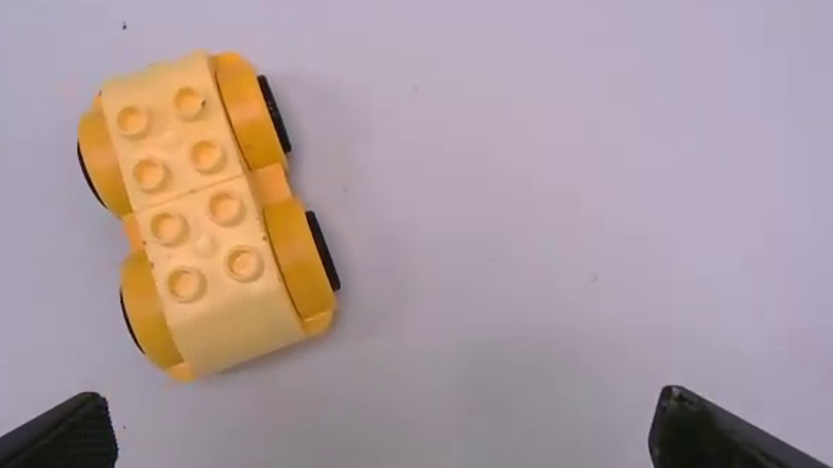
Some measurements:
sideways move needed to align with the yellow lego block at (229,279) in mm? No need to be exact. Left 40 millimeters
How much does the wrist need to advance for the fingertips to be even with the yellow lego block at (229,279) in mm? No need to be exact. 56 millimeters
